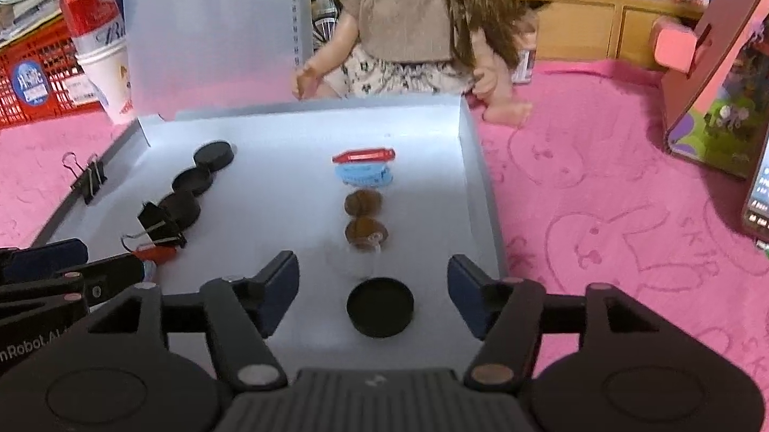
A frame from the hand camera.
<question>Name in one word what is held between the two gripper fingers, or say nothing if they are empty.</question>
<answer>Nothing</answer>
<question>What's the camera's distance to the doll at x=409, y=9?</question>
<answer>about 32.6 centimeters</answer>
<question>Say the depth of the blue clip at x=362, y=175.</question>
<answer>about 27.1 centimeters</answer>
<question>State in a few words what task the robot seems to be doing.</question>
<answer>Sorting or arranging small objects</answer>
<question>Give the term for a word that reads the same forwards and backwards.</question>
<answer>A palindrome</answer>
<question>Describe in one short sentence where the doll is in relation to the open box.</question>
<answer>The doll is sitting behind the open box.</answer>
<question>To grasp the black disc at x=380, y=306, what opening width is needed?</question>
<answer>about 3.4 centimeters</answer>
